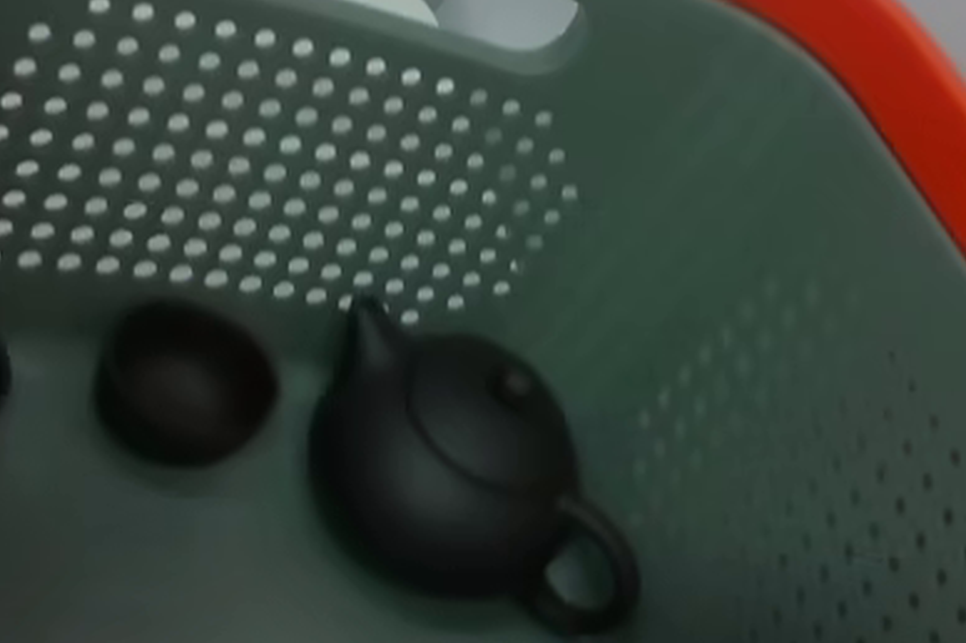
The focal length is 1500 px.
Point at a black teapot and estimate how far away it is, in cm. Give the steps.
Pixel: (444, 464)
Endpoints: (314, 415), (605, 519)
Size in pixels = sqrt((605 - 314)^2 + (519 - 415)^2) = 309 px
Actual size ≈ 8.6 cm
Distance = focal length * actual size / size in pixels = 1500 * 8.6 / 309 = 41.7 cm
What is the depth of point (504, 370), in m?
0.423
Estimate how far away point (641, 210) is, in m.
0.421
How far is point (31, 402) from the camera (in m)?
0.393
